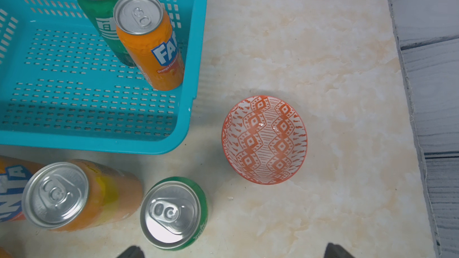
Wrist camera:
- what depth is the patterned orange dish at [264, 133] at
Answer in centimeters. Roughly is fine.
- about 30 cm
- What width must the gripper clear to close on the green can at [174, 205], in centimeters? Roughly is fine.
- about 6 cm
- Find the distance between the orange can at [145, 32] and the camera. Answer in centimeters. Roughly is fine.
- about 21 cm
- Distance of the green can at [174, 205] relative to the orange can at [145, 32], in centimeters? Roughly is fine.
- about 17 cm
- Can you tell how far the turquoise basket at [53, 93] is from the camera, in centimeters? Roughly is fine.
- about 30 cm
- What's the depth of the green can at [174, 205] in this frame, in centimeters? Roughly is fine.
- about 17 cm
